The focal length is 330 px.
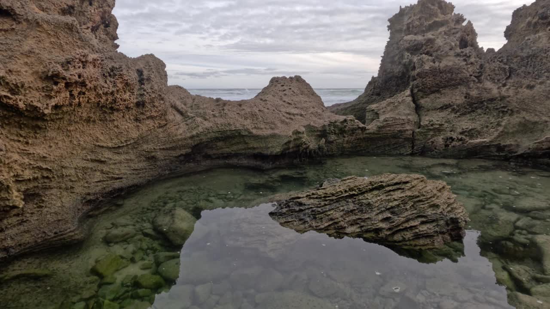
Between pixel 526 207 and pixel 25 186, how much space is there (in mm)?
7339

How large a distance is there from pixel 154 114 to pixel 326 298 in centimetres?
451

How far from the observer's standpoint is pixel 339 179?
567cm

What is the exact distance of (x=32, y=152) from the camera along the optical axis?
419 cm

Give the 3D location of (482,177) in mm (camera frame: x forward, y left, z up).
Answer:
(6867, -4353, -483)

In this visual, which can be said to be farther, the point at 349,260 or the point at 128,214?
the point at 128,214

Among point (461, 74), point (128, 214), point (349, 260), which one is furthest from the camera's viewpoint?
point (461, 74)

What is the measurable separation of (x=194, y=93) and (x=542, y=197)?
3608cm

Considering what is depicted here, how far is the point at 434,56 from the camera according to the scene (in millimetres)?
8758

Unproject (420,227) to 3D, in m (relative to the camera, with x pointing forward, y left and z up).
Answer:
(4.40, -1.95, -0.99)

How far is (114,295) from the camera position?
3418mm

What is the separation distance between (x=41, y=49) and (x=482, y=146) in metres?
9.10

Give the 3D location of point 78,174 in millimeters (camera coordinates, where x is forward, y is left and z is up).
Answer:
(4836, 2900, -295)

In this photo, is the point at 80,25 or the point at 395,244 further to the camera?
the point at 80,25

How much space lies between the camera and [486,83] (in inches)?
331

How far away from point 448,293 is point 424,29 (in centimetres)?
874

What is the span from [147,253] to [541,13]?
1053cm

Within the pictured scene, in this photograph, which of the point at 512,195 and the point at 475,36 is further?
the point at 475,36

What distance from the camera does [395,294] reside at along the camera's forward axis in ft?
11.3

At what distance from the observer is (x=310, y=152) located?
8172 mm

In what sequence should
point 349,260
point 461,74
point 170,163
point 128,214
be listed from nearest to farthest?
1. point 349,260
2. point 128,214
3. point 170,163
4. point 461,74

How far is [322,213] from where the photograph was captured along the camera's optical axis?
483 cm

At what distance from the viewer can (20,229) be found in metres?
3.99
